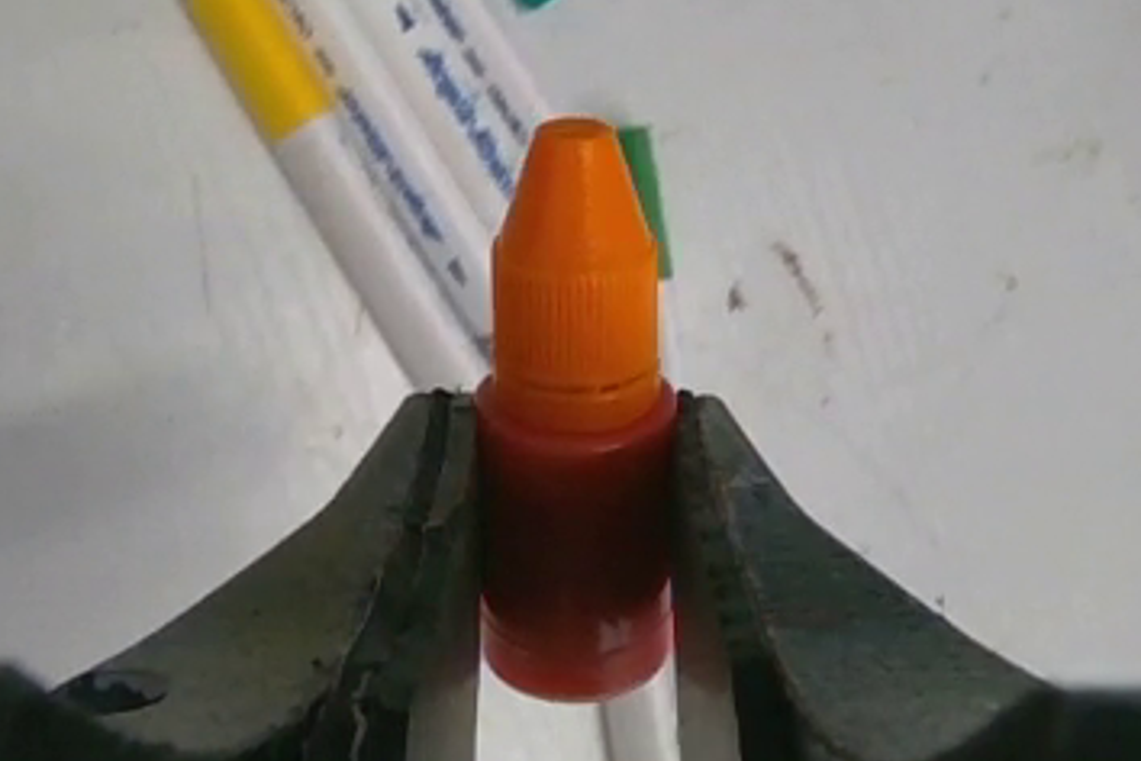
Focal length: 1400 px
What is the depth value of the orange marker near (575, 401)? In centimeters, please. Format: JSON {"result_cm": 12.5}
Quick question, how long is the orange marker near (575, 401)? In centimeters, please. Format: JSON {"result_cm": 5.6}
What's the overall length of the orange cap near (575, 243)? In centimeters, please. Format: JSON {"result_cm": 2.8}
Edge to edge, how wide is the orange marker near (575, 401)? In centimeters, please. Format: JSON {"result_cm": 1.8}
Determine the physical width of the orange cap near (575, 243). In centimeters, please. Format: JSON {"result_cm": 1.4}
